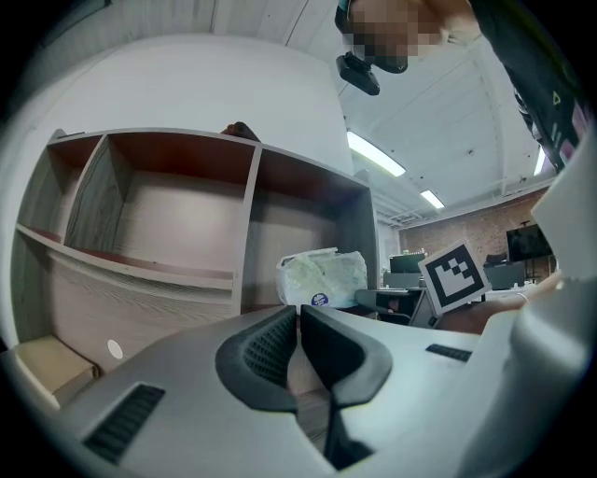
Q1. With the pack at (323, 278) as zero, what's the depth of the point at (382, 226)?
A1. 480.0 cm

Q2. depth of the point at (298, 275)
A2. 20.5 cm

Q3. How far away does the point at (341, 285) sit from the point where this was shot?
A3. 22.8 cm

